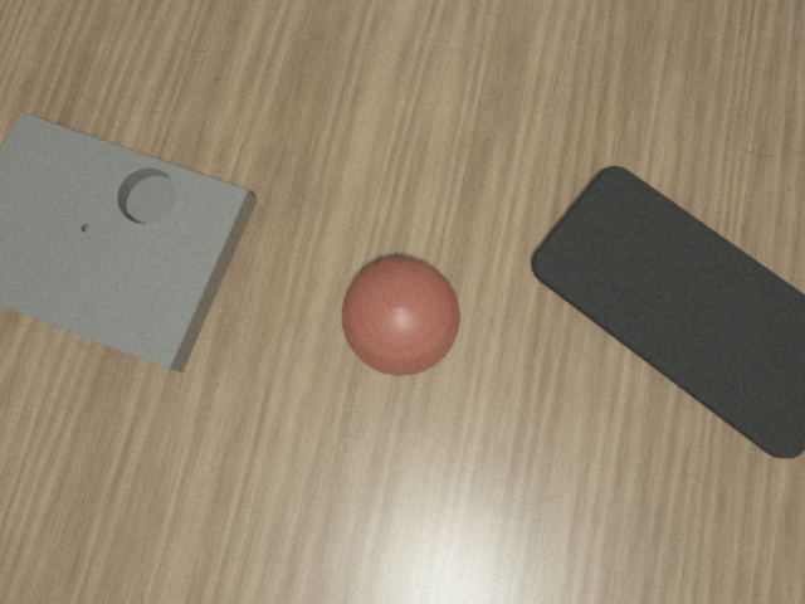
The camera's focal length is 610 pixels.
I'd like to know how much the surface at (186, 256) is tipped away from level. about 0°
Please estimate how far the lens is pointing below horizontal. about 78°
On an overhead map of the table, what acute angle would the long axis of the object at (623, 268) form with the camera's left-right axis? about 39°
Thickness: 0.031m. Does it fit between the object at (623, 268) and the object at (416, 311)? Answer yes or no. yes
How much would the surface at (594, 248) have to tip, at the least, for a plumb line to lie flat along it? about 90°
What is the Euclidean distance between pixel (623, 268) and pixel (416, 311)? about 0.117m
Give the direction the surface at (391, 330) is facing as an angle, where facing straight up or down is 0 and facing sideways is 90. about 24°
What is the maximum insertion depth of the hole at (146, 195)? about 0.010m
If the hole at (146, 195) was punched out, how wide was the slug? about 0.030m
